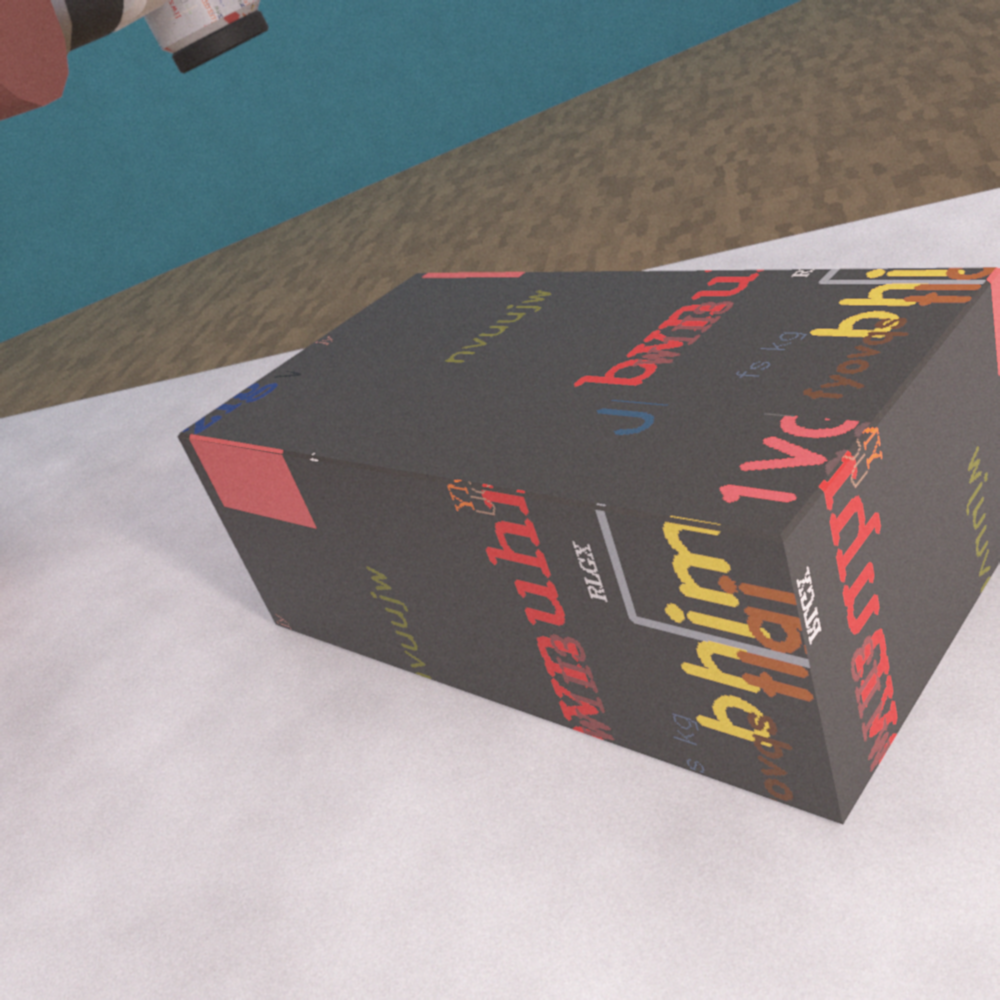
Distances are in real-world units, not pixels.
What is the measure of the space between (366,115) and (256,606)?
3.425 metres

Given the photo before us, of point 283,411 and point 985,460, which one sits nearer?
point 985,460

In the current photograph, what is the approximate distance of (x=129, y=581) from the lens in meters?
0.354

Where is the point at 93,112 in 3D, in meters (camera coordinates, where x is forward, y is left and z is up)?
(3.165, 1.188, 1.133)

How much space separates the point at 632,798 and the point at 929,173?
2.202 meters

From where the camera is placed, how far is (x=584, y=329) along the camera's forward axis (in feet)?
0.815

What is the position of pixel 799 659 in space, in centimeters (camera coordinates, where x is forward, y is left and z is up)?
(17.3, -4.8, -2.5)

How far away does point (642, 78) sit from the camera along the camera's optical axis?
12.005ft

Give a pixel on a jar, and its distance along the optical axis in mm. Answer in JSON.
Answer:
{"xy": [204, 28], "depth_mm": 731}

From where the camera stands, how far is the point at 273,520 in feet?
0.870

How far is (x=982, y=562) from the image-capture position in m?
0.227

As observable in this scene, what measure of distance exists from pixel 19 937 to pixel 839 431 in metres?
0.197

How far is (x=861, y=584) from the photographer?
183mm

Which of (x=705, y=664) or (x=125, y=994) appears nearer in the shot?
(x=705, y=664)

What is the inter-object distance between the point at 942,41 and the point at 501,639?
125.53 inches

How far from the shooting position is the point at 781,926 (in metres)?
0.179

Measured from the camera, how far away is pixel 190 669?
11.76 inches

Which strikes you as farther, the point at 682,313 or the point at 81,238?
the point at 81,238
